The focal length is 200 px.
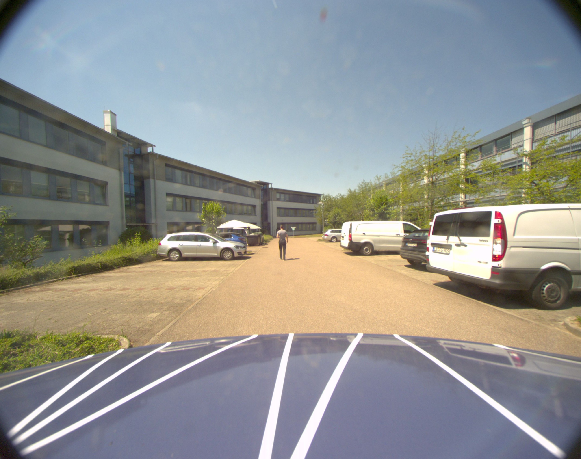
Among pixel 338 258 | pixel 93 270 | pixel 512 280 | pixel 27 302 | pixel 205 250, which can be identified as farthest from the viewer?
pixel 338 258

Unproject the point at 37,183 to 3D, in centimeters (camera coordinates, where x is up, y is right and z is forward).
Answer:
(287, -1523, 1223)

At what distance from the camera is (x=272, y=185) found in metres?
41.3

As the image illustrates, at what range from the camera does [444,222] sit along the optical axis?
15.8ft

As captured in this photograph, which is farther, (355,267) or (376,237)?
(376,237)

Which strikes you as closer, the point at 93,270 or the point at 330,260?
the point at 93,270

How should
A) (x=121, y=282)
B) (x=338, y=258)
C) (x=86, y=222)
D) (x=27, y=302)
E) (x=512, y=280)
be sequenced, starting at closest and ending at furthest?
(x=512, y=280) < (x=27, y=302) < (x=121, y=282) < (x=338, y=258) < (x=86, y=222)

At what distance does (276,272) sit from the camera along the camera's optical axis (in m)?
7.89

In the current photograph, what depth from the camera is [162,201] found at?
21.8 meters

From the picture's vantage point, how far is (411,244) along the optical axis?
705 cm

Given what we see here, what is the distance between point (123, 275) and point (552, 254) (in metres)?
11.8

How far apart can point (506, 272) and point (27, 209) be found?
20.4 m

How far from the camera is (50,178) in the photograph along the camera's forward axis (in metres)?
12.8

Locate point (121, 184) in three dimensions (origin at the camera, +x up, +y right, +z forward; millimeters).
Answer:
(4138, -14870, 17866)

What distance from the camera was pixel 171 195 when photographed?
74.6 ft

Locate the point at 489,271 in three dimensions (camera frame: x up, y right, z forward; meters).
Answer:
(-0.70, 3.48, 3.59)

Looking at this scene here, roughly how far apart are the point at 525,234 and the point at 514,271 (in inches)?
26.8

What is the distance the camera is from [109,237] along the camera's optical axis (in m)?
16.7

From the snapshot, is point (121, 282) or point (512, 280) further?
point (121, 282)

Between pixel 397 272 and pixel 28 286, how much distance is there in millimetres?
11554

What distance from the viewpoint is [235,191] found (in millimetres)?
32830

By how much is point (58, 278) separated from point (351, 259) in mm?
11386

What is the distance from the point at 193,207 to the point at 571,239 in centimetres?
2809
